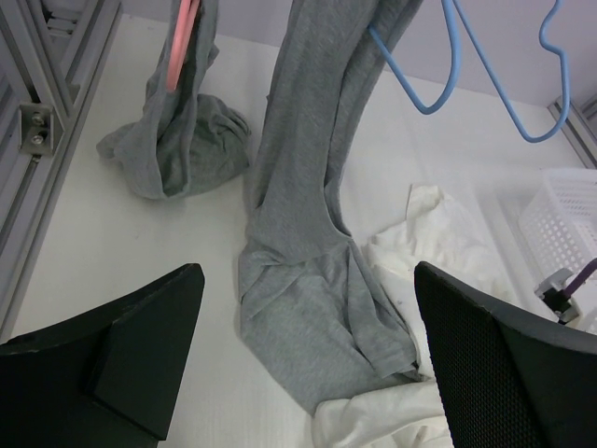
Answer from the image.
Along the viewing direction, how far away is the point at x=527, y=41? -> Roughly 73.6 cm.
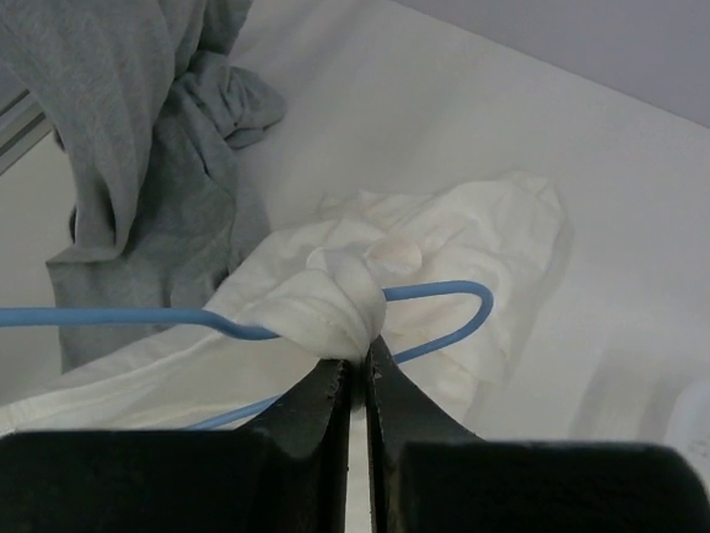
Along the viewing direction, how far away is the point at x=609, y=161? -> Roughly 51.0 cm.
